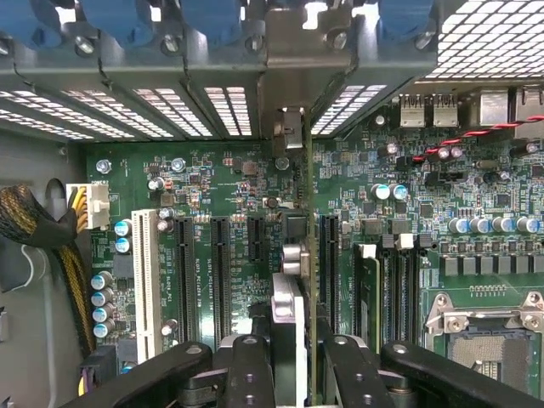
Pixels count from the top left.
Give me the depth of the motherboard located at (229,178). [millimetres]
Answer:
It's about 190 mm away.
The point at (529,183) or the grey metal slot cover located at (293,77), farther from camera?
Answer:
The point at (529,183), I'd say.
Judging by depth only, is the point at (352,70) nearer to the viewer than the point at (414,144)? Reply YES or NO.
Answer:
YES
Tell me how far into the scene the point at (513,286) sits, measured from the camera. [millimetres]
Answer:
It's roughly 196 mm from the lens.
At what distance from the camera does the point at (354,133) appear? [millimetres]
Answer:
Somewhere near 190 mm.
Is the point at (184,206) in excess of 110 mm from the lens? Reply YES or NO.
Answer:
YES
If you stretched a string from the motherboard located at (229,178) straight to the grey metal slot cover located at (293,77), how long would it be? [millimetres]
Answer:
108 mm or so.
Estimate how far from the lens the point at (504,194) is. [millimetres]
Answer:
It's roughly 194 mm from the lens.
